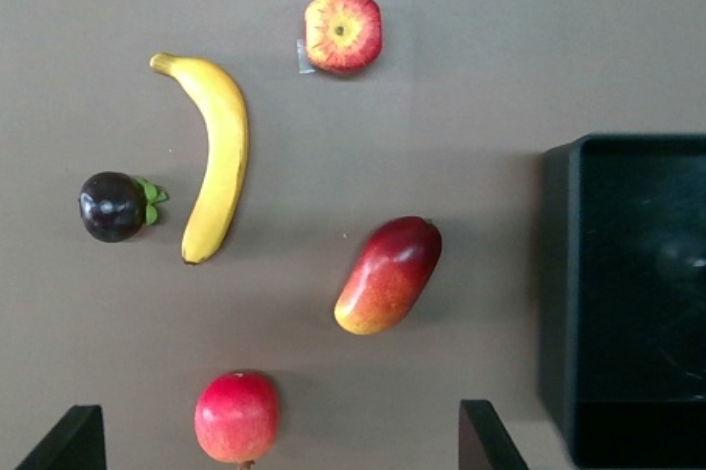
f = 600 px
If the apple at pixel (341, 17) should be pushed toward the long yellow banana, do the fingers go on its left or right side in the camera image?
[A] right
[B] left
[A]
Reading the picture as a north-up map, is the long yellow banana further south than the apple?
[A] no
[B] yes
[B]
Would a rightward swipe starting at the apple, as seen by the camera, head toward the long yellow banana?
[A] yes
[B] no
[B]
